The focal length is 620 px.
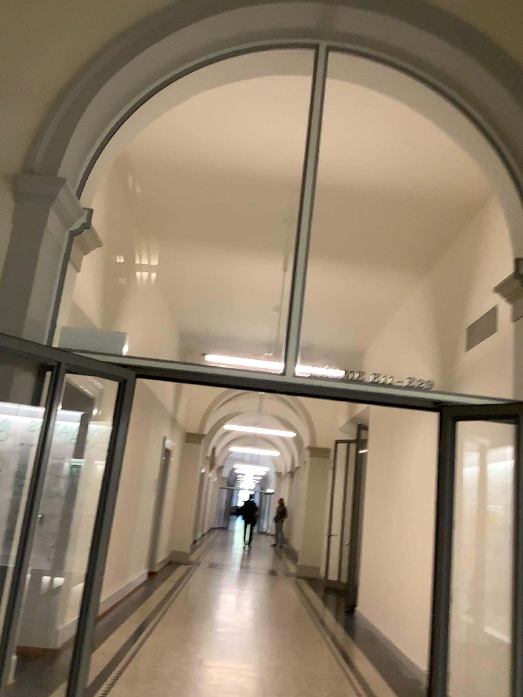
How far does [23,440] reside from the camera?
298 cm

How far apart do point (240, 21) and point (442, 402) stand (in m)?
2.39

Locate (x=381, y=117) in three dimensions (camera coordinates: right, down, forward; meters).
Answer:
(0.91, -1.75, 4.70)

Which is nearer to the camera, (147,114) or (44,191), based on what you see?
(44,191)

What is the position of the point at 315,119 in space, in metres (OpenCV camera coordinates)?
(0.32, -1.34, 3.63)

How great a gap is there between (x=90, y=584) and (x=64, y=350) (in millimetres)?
1105

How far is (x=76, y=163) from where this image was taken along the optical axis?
328cm

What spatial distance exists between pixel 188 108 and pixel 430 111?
62.1 inches

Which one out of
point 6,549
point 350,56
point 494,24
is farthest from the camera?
point 350,56

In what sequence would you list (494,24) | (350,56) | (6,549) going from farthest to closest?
(350,56), (494,24), (6,549)

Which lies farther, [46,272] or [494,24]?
[494,24]

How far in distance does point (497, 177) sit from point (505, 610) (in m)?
2.64

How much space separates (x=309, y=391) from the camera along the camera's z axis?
3.28m

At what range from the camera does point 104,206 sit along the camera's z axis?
3.76 m

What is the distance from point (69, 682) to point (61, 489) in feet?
2.87

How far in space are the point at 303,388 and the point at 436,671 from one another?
1482 mm

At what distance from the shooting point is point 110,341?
3.40 m

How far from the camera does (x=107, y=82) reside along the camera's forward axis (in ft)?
11.1

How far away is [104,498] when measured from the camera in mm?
2916

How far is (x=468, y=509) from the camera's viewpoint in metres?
4.44

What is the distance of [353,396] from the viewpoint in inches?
130

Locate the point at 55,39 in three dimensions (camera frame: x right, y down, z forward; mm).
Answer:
(-1138, -1709, 3424)
